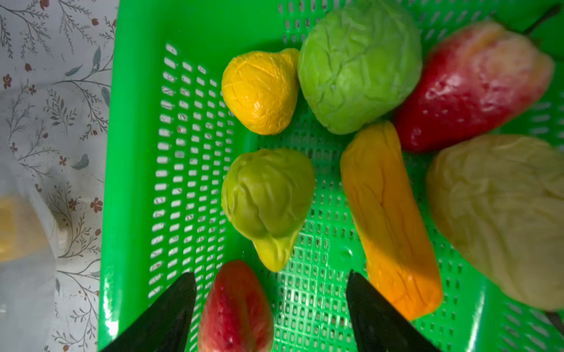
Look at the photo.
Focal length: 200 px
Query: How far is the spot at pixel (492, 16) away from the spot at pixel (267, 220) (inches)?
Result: about 6.7 inches
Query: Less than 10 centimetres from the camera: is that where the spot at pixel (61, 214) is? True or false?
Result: false
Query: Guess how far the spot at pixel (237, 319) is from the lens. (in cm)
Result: about 13.7 centimetres
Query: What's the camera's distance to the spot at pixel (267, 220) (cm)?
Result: about 11.2 centimetres
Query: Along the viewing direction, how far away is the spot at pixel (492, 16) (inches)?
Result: about 4.5 inches
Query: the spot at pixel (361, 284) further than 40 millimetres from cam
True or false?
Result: true
